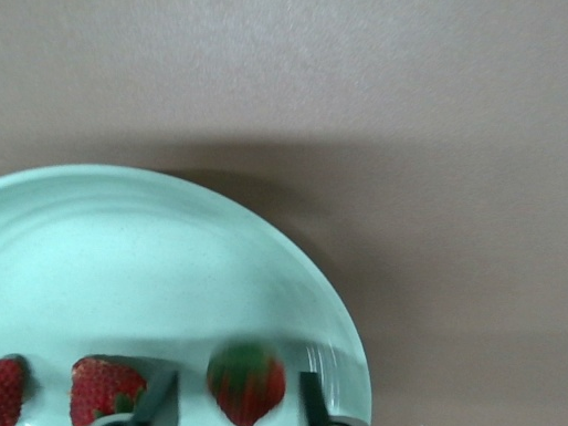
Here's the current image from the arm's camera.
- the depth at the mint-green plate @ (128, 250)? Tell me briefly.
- I'd estimate 16.6cm.
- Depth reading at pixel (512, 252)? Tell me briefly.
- Around 17.6cm.
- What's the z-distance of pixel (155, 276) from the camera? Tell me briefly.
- I'd say 16.9cm.
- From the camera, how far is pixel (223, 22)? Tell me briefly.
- Estimated at 15.0cm.
